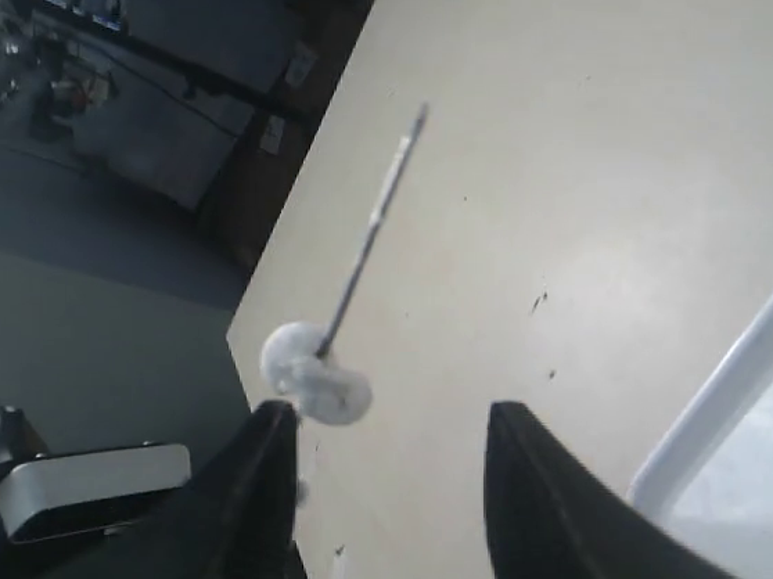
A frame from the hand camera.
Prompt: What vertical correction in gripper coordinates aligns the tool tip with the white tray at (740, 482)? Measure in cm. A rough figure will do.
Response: 11 cm down

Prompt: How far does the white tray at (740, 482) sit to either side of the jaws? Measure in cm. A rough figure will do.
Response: 15 cm to the right

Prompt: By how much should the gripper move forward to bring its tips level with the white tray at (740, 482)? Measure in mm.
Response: 138 mm

